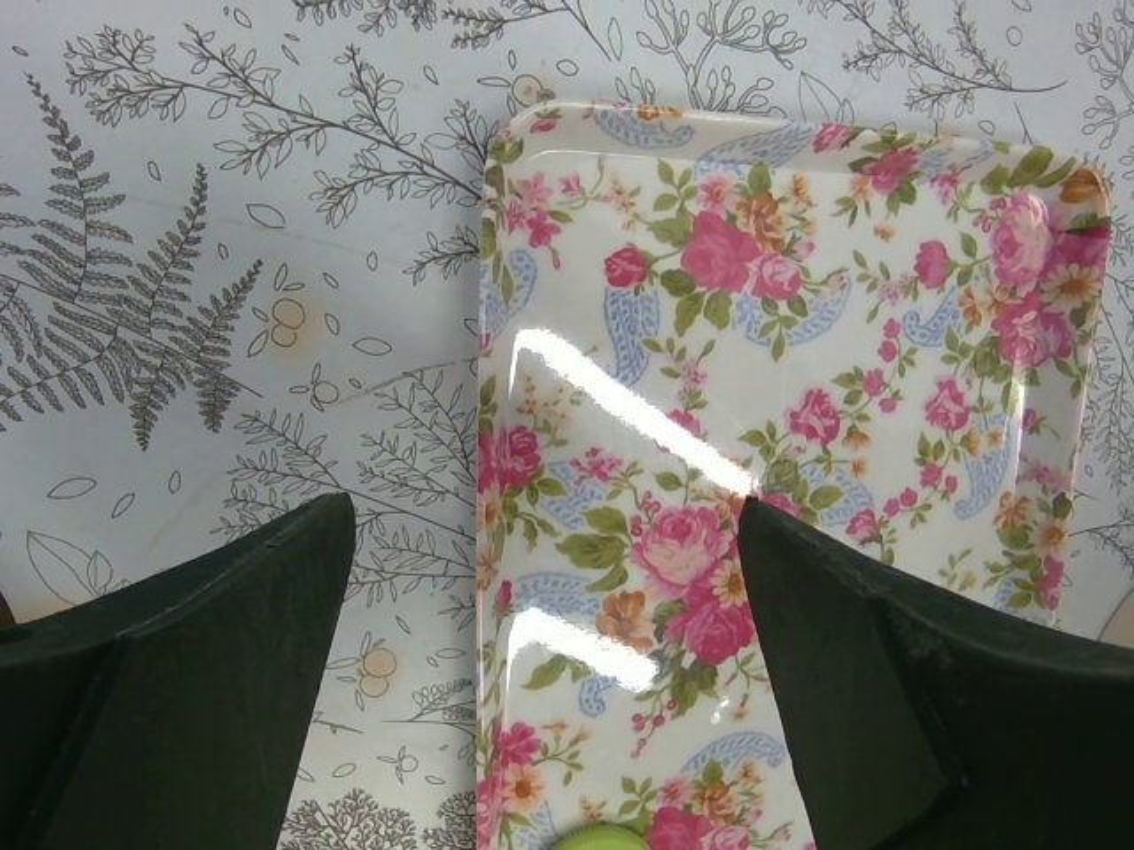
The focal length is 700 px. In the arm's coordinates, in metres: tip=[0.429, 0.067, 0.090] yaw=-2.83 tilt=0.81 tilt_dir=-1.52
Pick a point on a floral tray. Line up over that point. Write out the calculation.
Floral tray: at (833, 319)
Going straight down, the gripper lands at: (501, 473)
Gap right in the picture: about 0.112 m
Gap up in the picture: about 0.047 m
Picture right, in the arm's axes = (cos(yaw), sin(yaw)) = (cos(-2.83), sin(-2.83)) = (-0.952, -0.307)
Picture up, in the arm's axes = (-sin(yaw), cos(yaw)) = (0.307, -0.952)
Move = gap right * picture right + gap up * picture up = 0.112 * (-0.952, -0.307) + 0.047 * (0.307, -0.952) = (-0.092, -0.079) m
Target = tip + move = (0.429, 0.067) + (-0.092, -0.079) = (0.337, -0.012) m
Distance to move = sqrt((-0.092)^2 + (-0.079)^2) = 0.121 m
Already lined up (within 0.02 m)? 0.121 >= 0.02, so no
